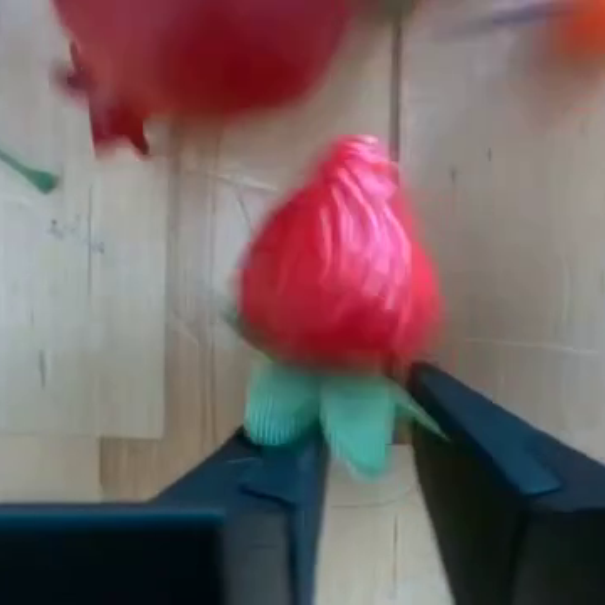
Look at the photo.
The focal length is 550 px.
the red strawberry at column 340, row 305 width estimate (millimetres): 34
camera-to-red strawberry at column 340, row 305 distance (millimetres): 92
